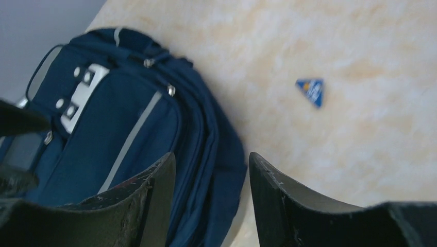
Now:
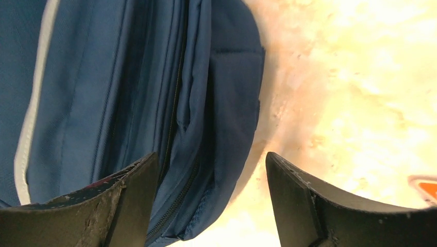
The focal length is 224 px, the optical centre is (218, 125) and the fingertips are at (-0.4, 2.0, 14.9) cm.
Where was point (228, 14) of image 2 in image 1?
[227, 143]
